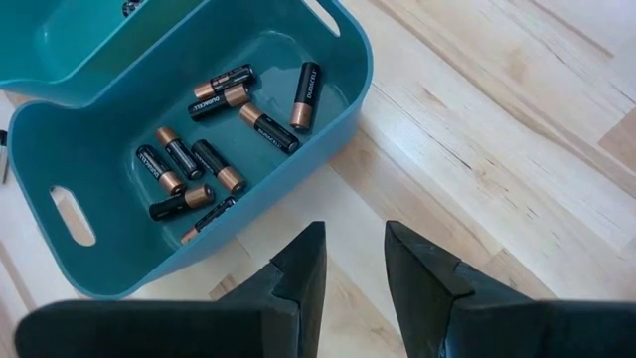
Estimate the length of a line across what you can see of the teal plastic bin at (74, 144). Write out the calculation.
Physical span ≈ 20.6 cm
Edges: (40, 224), (365, 36)
Span in pixels = √((365 − 40)² + (224 − 36)²) = 375 px
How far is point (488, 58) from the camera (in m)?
0.225
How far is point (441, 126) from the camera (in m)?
0.224
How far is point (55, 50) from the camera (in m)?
0.305
